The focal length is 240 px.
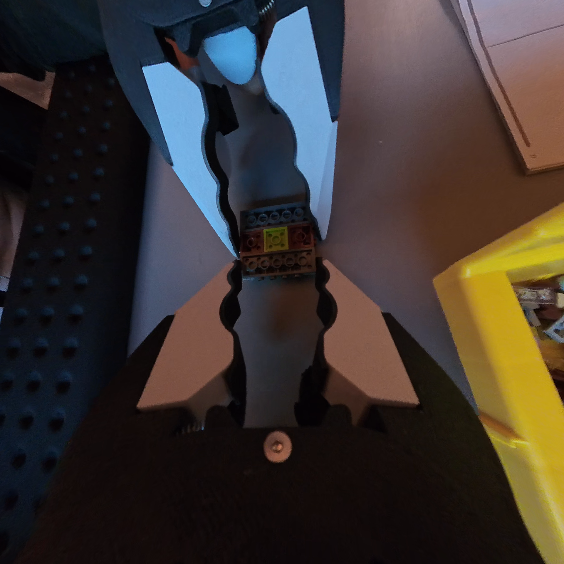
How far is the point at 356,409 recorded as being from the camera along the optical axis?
0.065 meters

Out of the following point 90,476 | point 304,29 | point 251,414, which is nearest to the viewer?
point 90,476

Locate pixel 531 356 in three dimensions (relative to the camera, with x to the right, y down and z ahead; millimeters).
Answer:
(87, 26, 83)

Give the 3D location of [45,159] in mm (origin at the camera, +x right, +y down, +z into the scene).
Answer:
(-197, -102, 198)

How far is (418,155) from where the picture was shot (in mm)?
158

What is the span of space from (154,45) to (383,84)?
0.153 meters

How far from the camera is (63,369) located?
15.4 centimetres

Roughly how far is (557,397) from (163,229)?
228 mm

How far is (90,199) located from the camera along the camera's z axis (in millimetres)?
180

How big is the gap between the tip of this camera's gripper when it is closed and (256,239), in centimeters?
2.1

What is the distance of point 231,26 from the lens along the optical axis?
0.107m

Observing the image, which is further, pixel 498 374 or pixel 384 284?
pixel 384 284

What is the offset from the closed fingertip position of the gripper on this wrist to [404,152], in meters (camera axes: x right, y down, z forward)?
(0.085, -0.074, 0.007)

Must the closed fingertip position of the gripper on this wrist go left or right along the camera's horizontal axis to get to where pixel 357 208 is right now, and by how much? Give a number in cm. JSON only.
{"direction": "right", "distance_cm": 5.2}

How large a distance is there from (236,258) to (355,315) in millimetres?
102

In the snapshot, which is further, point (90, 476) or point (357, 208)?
point (357, 208)

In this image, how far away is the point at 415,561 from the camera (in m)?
0.037

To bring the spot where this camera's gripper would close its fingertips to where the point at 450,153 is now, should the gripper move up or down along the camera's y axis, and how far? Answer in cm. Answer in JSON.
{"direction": "up", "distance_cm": 7.0}

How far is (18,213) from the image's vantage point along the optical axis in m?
0.245

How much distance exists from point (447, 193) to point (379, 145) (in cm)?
5.6

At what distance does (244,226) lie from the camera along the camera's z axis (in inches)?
6.37

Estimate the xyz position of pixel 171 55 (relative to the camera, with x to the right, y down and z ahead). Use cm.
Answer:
(-5.1, -10.5, 11.0)

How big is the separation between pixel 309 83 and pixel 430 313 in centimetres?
13.4

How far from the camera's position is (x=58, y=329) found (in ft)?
0.527

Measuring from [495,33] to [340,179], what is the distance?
14.4cm

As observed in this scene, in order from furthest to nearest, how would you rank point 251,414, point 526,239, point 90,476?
point 251,414 → point 526,239 → point 90,476

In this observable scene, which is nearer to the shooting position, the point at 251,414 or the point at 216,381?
the point at 216,381
